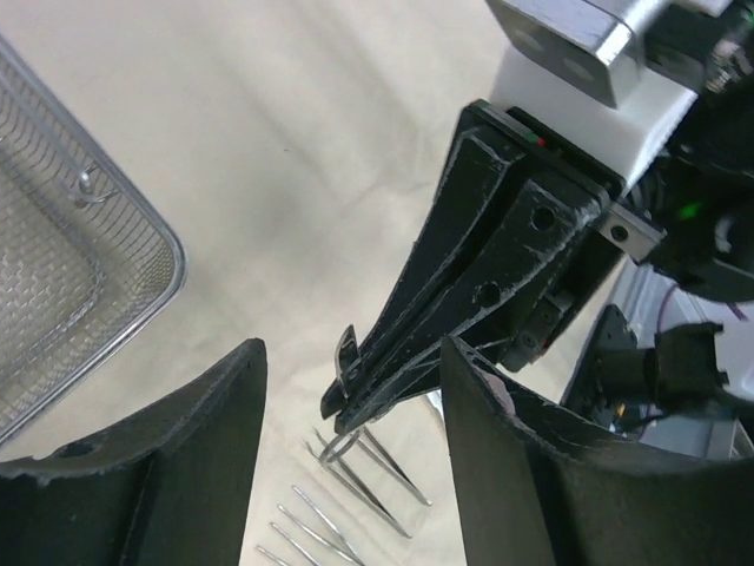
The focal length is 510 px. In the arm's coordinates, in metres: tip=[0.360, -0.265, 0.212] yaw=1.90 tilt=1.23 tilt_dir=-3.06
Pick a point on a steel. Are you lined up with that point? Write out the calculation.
Steel: at (18, 258)
Where the gripper would land if lowered vertically: (172, 388)
Offset right in the picture ≈ -0.088 m
Offset up in the picture ≈ 0.066 m
Picture right, in the arm's axes = (cos(yaw), sin(yaw)) = (cos(1.90), sin(1.90)) = (-0.323, 0.946)
Picture up, in the arm's axes = (-sin(yaw), cos(yaw)) = (-0.946, -0.323)
Move = offset right · picture right + offset up · picture up = -0.088 · (-0.323, 0.946) + 0.066 · (-0.946, -0.323) = (-0.034, -0.105) m
Target = tip + move = (0.360, -0.265) + (-0.034, -0.105) = (0.326, -0.370) m
Length of the move = √((-0.034)² + (-0.105)²) = 0.110 m
Lined up (within 0.02 m)? 0.110 ≥ 0.02, so no
